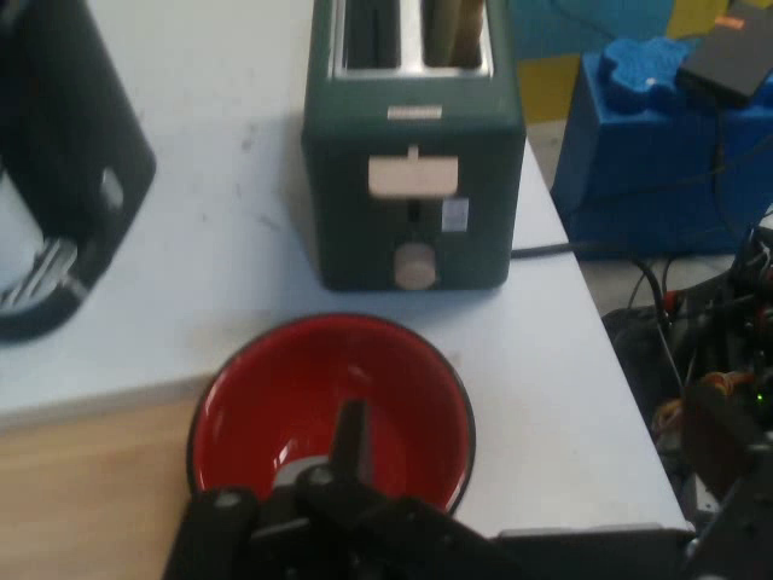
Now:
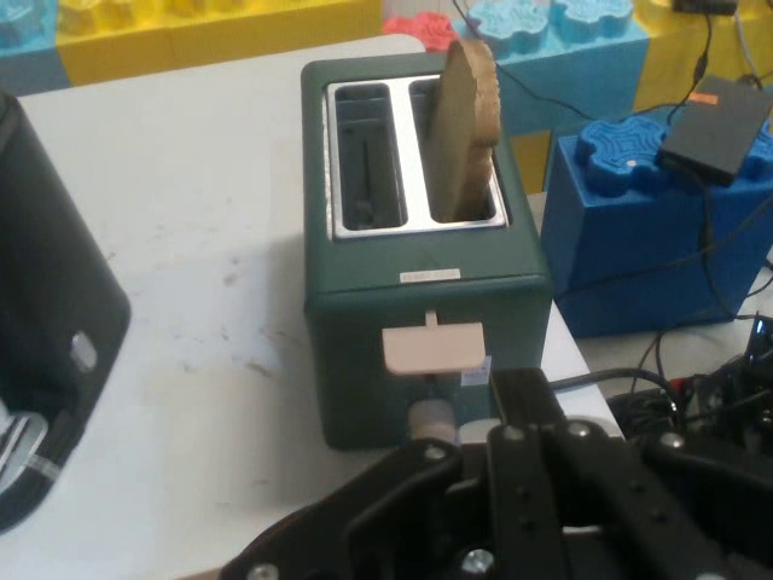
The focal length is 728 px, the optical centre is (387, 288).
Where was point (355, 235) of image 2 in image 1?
[352, 77]
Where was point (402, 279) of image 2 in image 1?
[390, 114]
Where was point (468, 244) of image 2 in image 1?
[452, 90]
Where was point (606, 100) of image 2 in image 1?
[638, 26]
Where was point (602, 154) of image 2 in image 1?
[622, 71]
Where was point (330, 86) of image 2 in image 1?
out of view
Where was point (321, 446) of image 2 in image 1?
[319, 288]
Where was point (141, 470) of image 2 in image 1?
[159, 296]
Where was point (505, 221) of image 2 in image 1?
[490, 71]
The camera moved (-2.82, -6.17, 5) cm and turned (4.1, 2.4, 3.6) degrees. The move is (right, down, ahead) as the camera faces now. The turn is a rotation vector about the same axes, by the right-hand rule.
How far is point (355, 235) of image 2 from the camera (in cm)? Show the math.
In image 1: (352, 77)
Lens distortion: small
Corrected for the turn = (352, 77) rotated by (-4.1, -2.4, -3.6) degrees = (311, 135)
Disparity in y = 135 - 235 = -100 px
Pixels from centre = 135 - 288 = -153 px
Depth = (focal length * move down - pixels from centre * move ahead) / disparity = (728 * (-6.17) - (-153) * 5) / (-100) = (-4491.76 - (-765)) / (-100) = -3726.76 / (-100) = 37.3 cm
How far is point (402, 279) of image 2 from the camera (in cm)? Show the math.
In image 1: (390, 114)
Lens distortion: small
Corrected for the turn = (390, 114) rotated by (-4.1, -2.4, -3.6) degrees = (351, 169)
Disparity in y = 169 - 279 = -110 px
Pixels from centre = 169 - 288 = -119 px
Depth = (focal length * move down - pixels from centre * move ahead) / disparity = (728 * (-6.17) - (-119) * 5) / (-110) = (-4491.76 - (-595)) / (-110) = -3896.76 / (-110) = 35.4 cm
